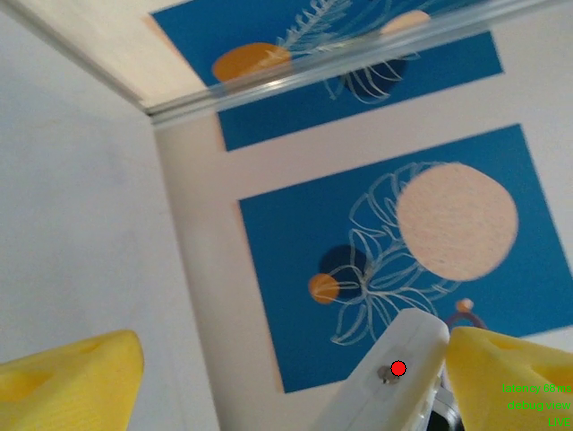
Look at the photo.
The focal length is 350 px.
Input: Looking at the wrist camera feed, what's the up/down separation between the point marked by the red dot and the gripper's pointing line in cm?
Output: 0.2 cm down
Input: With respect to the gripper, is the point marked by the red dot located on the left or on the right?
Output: Right
